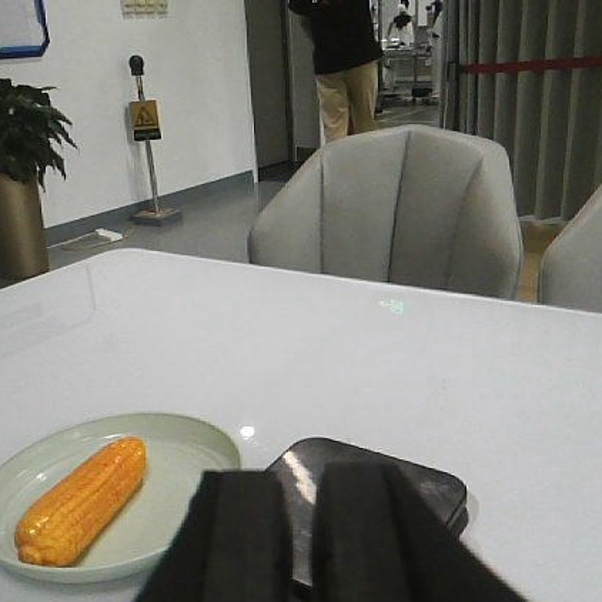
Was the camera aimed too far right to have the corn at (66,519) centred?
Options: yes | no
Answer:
yes
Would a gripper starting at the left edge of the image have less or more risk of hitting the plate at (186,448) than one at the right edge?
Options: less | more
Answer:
more
